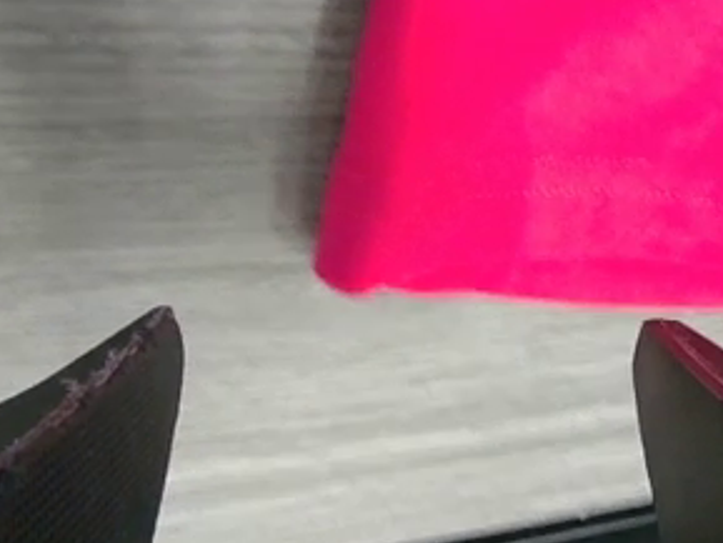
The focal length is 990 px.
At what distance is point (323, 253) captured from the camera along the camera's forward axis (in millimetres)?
183

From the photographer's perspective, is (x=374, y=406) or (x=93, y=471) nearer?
(x=93, y=471)

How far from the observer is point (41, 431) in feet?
0.33

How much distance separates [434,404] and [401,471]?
1.8 centimetres

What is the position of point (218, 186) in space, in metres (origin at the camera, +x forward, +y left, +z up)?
(0.175, 0.025, 0.015)

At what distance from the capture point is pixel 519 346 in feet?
0.70

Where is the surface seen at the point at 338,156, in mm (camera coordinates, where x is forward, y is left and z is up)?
(176, 4, 21)

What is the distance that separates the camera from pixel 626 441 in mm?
239

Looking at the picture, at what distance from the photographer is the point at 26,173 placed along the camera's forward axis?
16.3cm

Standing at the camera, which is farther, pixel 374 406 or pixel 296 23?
pixel 374 406

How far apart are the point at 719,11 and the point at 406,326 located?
0.293 feet

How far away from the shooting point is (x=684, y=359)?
12.5 centimetres

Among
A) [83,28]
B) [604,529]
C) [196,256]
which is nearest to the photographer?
[83,28]

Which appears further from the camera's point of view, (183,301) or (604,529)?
(604,529)

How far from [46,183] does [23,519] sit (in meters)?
0.08

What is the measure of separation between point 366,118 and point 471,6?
0.03 meters

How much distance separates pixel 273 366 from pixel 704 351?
0.09 m

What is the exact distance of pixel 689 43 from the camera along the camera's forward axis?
7.43 inches

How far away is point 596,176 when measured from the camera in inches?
7.55

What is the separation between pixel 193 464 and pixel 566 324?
8.4 centimetres

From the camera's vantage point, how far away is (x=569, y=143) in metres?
0.19

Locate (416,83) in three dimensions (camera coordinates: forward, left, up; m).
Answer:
(0.167, -0.010, 0.032)

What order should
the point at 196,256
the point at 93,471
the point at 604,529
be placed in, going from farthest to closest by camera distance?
the point at 604,529 > the point at 196,256 > the point at 93,471
